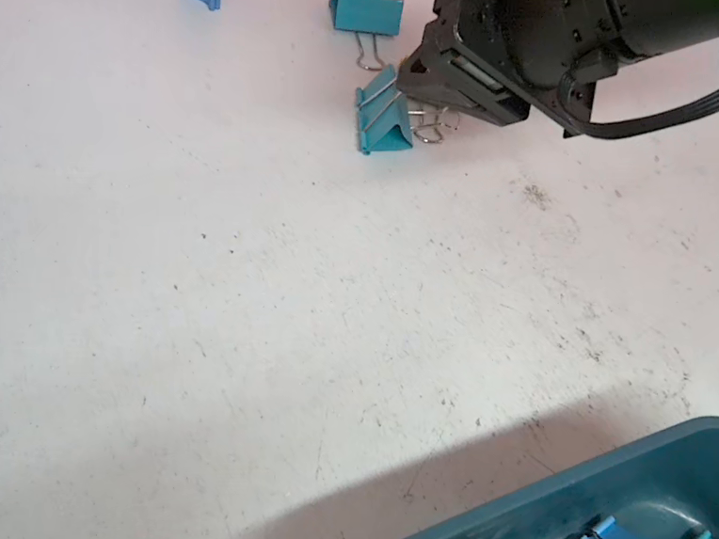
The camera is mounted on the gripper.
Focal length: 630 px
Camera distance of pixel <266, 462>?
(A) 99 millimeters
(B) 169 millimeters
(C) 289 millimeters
C
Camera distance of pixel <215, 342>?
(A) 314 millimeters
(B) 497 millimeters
A
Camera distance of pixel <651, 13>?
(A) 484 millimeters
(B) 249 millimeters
B
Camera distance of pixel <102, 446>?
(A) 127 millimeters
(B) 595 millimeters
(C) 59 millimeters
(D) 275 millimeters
D
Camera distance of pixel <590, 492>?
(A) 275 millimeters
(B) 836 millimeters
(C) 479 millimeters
A
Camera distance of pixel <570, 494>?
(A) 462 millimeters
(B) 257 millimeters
B
